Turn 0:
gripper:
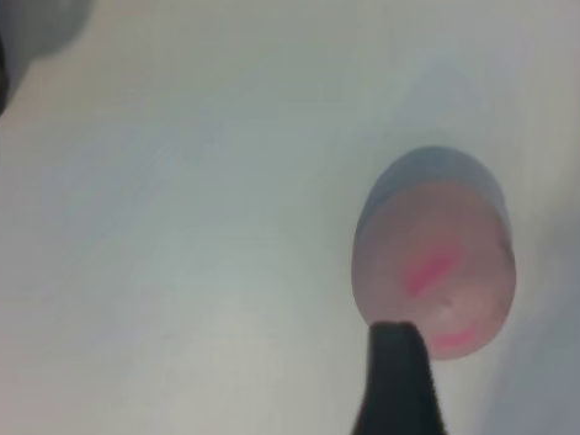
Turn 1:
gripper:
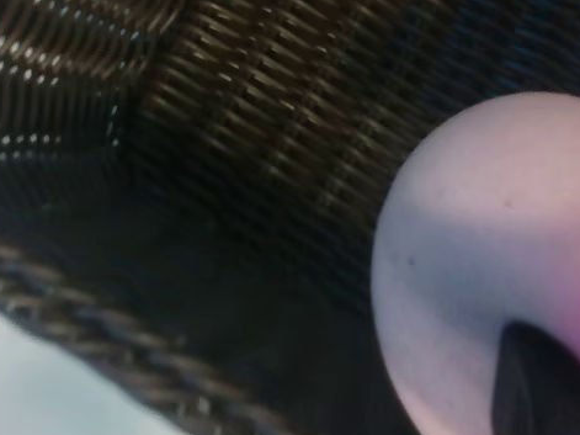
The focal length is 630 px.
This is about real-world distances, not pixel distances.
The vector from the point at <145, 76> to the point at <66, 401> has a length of 14.1 cm.
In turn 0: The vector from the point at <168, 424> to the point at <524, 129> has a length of 20.6 cm.
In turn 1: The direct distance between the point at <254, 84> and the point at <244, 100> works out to 0.8 cm.
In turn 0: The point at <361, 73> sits 26.3 cm from the camera.
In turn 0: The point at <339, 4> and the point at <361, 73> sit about 3.0 cm from each other.
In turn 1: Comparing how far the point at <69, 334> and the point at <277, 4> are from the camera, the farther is the point at <277, 4>.
